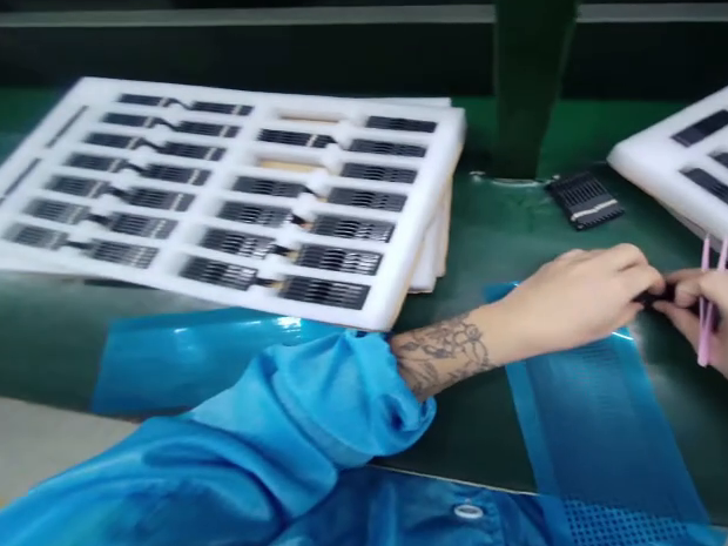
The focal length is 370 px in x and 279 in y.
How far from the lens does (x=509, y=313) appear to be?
25.3 cm

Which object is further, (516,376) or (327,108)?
(327,108)

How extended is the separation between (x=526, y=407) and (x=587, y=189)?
0.26 meters

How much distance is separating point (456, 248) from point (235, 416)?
23.7 centimetres

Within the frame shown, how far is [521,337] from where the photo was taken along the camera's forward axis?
0.794 ft

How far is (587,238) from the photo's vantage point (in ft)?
1.02

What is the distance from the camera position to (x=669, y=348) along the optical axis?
0.910ft

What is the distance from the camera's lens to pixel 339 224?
0.30 meters

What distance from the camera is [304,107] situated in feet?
1.15

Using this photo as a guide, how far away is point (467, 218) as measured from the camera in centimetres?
35.6

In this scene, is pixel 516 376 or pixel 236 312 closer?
pixel 516 376

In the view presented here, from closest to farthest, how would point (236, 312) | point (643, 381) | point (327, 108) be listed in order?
1. point (643, 381)
2. point (327, 108)
3. point (236, 312)

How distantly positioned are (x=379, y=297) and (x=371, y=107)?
231mm

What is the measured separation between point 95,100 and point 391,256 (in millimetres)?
397

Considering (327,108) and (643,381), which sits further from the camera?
(327,108)

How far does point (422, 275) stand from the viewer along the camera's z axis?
30.2 centimetres

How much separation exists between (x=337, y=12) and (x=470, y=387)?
0.75m

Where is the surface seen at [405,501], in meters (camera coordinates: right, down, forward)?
(0.032, 0.211, 0.282)

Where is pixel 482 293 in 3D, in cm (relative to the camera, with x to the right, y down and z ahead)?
(10.8, 2.5, 32.9)

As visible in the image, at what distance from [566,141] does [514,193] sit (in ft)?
0.35

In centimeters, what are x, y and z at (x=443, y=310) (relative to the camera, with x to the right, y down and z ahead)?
(7.3, 4.6, 33.7)

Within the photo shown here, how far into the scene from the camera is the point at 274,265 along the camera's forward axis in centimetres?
30.9

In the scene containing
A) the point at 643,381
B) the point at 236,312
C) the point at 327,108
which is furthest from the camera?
the point at 236,312
